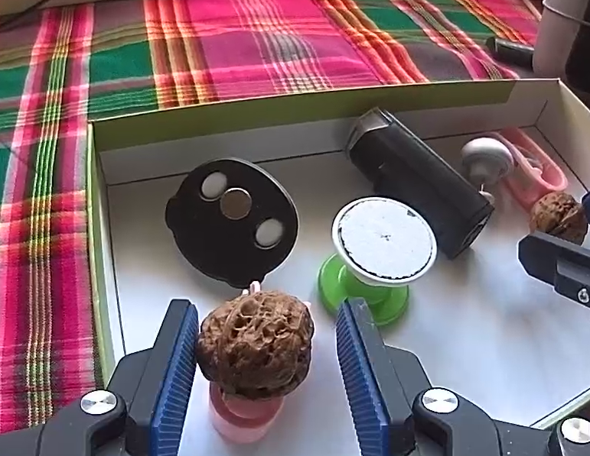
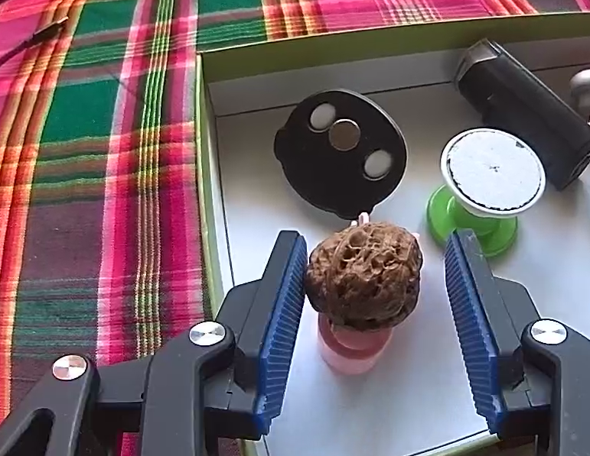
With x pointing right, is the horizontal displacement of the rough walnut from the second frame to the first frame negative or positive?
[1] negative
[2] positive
[1]
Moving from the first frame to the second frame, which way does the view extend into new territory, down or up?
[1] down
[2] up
[1]
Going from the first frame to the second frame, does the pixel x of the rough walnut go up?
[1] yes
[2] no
[1]
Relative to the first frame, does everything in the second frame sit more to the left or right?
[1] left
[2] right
[2]
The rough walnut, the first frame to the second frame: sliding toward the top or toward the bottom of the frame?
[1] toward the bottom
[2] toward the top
[2]
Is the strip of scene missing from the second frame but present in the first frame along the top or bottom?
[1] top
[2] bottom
[1]
